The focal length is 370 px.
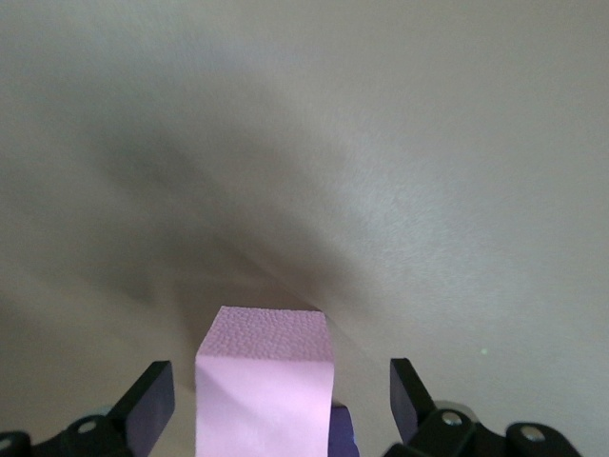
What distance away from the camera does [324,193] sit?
20.6cm

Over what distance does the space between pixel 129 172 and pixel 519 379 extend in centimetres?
26.0

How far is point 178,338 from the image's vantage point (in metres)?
0.216

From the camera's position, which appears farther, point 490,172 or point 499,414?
point 499,414

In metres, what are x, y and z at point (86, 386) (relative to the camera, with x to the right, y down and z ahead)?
(-0.132, 0.094, 0.219)

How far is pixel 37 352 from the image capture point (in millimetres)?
215

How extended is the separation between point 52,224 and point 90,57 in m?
0.093

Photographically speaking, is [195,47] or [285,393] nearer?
[285,393]

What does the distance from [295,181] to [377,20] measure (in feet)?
0.313

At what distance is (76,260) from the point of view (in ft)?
0.682

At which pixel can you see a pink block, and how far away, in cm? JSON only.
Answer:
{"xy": [265, 372], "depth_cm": 16.1}

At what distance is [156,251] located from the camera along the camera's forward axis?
20.8cm

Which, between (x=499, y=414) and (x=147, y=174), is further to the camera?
(x=499, y=414)

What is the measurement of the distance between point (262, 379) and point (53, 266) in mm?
141

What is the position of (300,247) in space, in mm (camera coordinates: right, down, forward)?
(-4, 10, 210)

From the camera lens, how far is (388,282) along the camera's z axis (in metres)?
0.214

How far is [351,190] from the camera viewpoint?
206 mm

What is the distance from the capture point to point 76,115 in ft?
0.645
